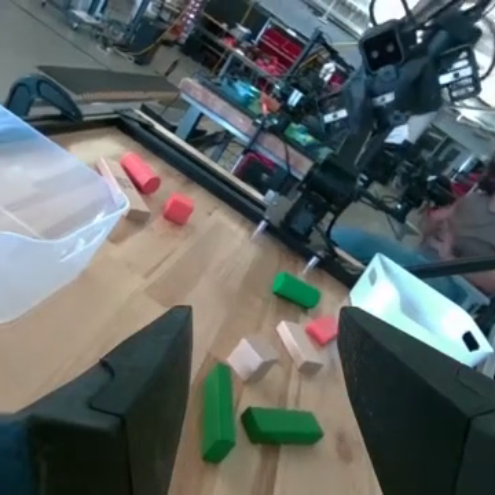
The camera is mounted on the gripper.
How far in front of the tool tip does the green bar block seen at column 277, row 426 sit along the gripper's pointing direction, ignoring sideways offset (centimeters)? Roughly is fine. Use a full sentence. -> The approach-axis offset between the TCP and the green bar block seen at column 277, row 426 is 19 centimeters.
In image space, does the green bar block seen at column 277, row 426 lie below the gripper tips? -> Yes.
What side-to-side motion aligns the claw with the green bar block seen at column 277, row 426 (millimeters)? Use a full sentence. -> The lateral offset of the green bar block seen at column 277, row 426 from the gripper fingertips is 25 millimeters right.
